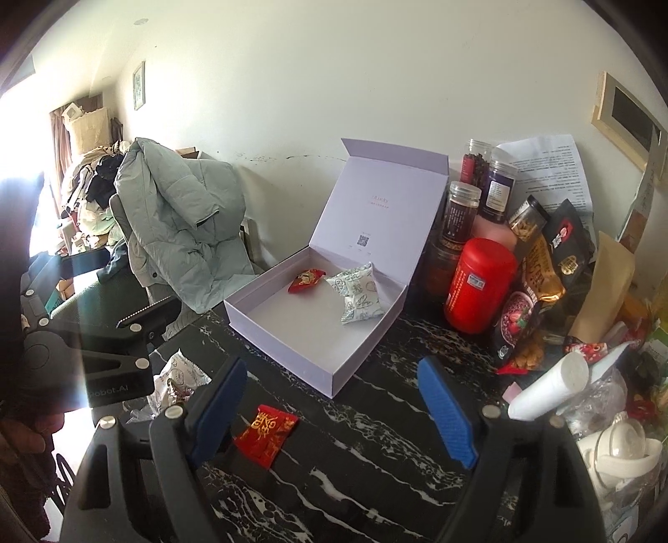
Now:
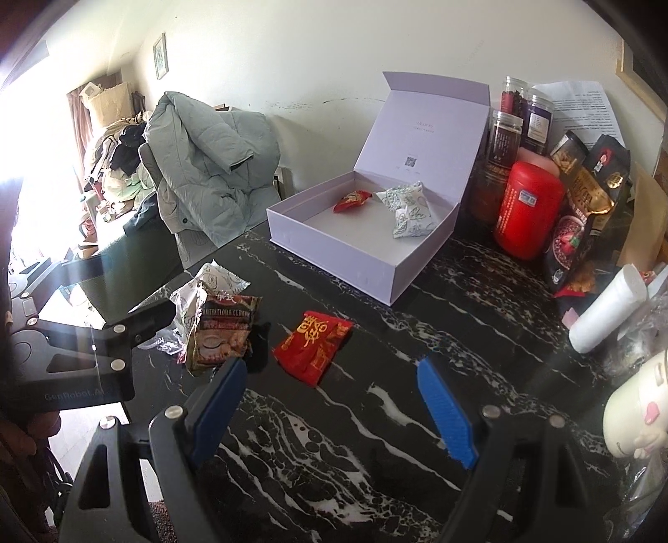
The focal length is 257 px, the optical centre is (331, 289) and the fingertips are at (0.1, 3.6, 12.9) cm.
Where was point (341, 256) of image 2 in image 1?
[288, 356]
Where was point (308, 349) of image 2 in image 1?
[260, 442]
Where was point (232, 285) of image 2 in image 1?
[197, 379]
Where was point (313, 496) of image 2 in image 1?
out of view
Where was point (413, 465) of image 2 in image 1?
[347, 530]
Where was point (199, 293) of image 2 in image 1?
[169, 391]
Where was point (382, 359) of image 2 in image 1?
[322, 447]
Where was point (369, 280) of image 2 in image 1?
[313, 378]
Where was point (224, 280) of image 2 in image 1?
[189, 374]
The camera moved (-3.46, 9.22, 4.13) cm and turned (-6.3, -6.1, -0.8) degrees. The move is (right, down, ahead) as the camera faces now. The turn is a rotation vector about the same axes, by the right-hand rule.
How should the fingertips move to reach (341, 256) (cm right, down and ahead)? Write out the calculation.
Match in image 1: (288, 356)
Lens distortion: small
Corrected for the turn = (288, 356) rotated by (6.3, 6.1, 0.8) degrees = (316, 326)
Parallax in y = 326 − 256 = 70 px
Pixels from centre = 326 − 289 = 37 px
Depth = (focal length × move down − pixels from centre × move ahead) ÷ parallax = (257 × 9.22 − 37 × 4.13) ÷ 70 = (2369.54 − 152.81) ÷ 70 = 2216.73 ÷ 70 = 31.7 cm
Right of the camera = (x − centre x) × depth ÷ focal length = (341 − 331) × 31.7 ÷ 257 = 1.2 cm
Down from the camera = (y − centre y) × depth ÷ focal length = (256 − 289) × 31.7 ÷ 257 = -4.1 cm
Offset = (right, down, depth) − fingertips = (1.2, -4.1, 31.7) − (0.1, 3.6, 12.9) = (1.1, -7.7, 18.8) cm
Between the fingers? no
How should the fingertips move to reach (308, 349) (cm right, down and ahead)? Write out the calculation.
Match in image 1: (260, 442)
Lens distortion: too large to triangulate
Depth by eye ≈ 24.0 cm
Right of the camera ≈ -2.3 cm
Down from the camera ≈ 5.7 cm
Offset = (right, down, depth) − fingertips = (-2.3, 5.7, 24.0) − (0.1, 3.6, 12.9) = (-2.4, 2.1, 11.1) cm
Between the fingers? no
